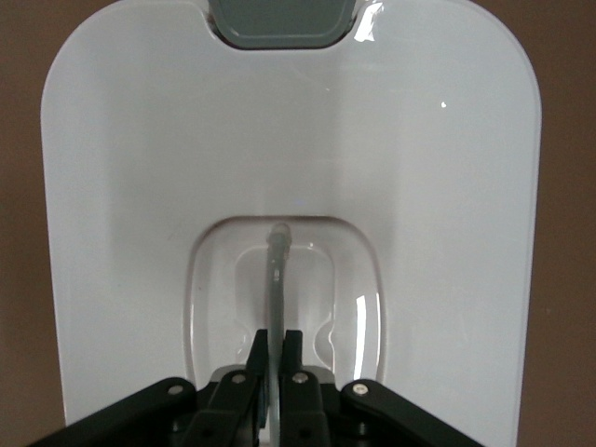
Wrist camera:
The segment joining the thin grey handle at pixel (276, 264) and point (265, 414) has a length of 0.058 meters.
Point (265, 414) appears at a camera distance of 0.134 meters.
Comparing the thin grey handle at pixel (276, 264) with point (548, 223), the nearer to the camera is the thin grey handle at pixel (276, 264).
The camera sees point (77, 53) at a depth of 0.163 meters.
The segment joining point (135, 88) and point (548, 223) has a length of 0.375 meters.
